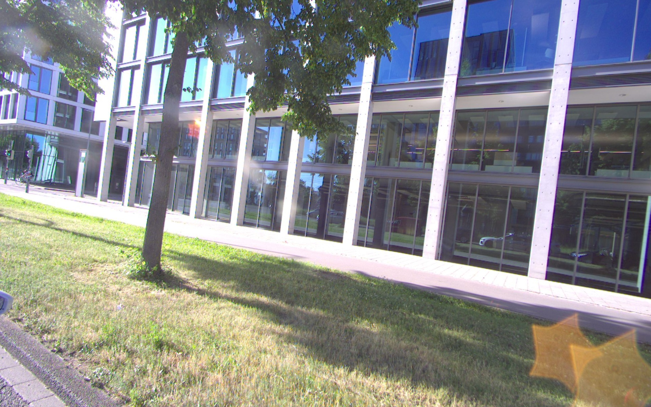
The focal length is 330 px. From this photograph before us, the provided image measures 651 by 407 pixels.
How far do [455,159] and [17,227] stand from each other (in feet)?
54.5

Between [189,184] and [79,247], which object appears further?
[189,184]

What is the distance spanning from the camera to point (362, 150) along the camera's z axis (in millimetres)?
15382

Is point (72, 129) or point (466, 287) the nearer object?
point (466, 287)

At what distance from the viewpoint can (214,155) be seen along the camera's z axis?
26.5 m

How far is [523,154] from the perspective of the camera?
1381 cm

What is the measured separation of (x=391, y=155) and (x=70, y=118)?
43.2 meters

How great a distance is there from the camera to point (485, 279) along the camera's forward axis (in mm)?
10389

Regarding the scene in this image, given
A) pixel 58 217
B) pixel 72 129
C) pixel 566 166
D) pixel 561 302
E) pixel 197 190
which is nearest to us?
pixel 561 302

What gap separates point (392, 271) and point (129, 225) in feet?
35.6

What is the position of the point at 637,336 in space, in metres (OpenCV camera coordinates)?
(5.64, 2.16, 6.07)

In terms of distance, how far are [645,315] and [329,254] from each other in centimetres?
859

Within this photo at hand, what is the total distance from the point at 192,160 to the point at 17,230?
678 inches

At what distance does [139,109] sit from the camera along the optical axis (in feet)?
82.8

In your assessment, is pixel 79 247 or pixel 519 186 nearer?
pixel 79 247

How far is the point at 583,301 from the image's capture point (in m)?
8.77

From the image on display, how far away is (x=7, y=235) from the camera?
7.31m

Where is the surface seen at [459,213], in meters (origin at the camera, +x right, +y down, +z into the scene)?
(5.92, 0.06, 14.96)

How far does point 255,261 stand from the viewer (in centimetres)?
872

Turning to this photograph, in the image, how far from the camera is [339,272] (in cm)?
857

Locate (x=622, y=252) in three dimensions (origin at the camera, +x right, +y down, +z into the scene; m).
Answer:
(10.65, 1.39, 12.06)

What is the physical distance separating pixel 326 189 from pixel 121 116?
18.6 m

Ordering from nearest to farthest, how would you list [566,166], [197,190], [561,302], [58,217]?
1. [561,302]
2. [58,217]
3. [197,190]
4. [566,166]
